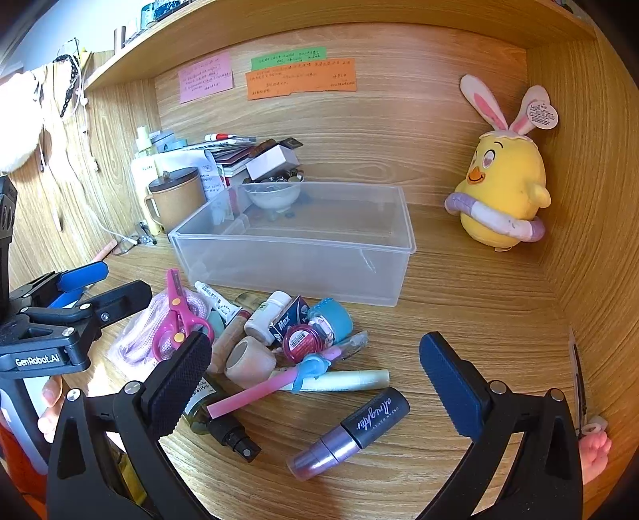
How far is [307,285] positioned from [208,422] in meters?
0.159

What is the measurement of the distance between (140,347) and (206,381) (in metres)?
0.099

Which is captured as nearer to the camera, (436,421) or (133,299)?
(133,299)

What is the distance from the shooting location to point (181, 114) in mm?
431

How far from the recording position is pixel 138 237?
40.8cm

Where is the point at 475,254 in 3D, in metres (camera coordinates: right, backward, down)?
(0.230, -0.298, -0.015)

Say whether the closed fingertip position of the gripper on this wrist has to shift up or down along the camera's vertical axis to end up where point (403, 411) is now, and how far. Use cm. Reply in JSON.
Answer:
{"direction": "down", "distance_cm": 5.9}

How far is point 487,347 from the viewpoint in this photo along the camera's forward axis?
0.605 feet

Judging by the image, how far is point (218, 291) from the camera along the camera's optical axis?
0.280 metres

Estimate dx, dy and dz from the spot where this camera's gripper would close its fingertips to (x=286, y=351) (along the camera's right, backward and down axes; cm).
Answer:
(-2.3, -5.6, 3.1)

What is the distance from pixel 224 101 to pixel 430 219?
1.513 feet

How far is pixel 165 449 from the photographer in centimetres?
12.8

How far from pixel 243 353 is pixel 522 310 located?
29.6 centimetres

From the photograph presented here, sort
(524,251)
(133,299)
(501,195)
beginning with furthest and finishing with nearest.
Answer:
(524,251), (501,195), (133,299)

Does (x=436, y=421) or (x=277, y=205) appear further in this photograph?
(x=277, y=205)

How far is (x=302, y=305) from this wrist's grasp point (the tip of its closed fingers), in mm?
97

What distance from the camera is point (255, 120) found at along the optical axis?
1.366ft

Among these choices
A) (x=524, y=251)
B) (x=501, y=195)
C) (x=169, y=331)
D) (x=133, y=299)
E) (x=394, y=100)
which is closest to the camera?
(x=133, y=299)

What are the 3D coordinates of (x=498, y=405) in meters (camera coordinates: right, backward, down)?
(0.057, -0.051, 0.043)

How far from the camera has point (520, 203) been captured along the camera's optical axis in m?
0.224

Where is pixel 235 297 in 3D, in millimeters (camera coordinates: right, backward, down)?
(-90, -269, 37)

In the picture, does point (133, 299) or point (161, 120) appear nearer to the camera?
point (133, 299)

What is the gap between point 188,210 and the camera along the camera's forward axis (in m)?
0.346

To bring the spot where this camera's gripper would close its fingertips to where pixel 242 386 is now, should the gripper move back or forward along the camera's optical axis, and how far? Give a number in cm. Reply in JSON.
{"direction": "forward", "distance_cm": 3.2}

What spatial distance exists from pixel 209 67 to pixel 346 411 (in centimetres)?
59.9

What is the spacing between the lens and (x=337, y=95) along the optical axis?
1.159 feet

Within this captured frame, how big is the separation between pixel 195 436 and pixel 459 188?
484mm
